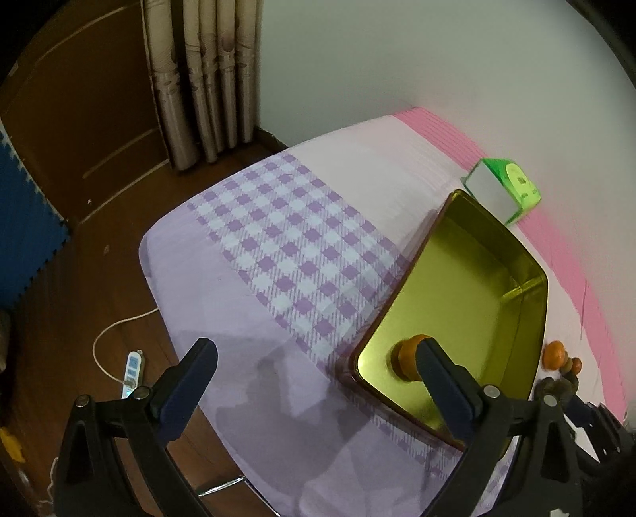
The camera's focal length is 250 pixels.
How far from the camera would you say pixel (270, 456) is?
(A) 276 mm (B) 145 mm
(B)
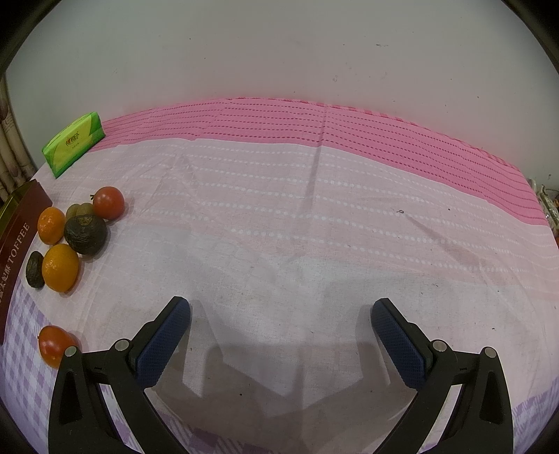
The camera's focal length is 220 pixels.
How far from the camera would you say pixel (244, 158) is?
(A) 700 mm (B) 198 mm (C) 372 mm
(B)
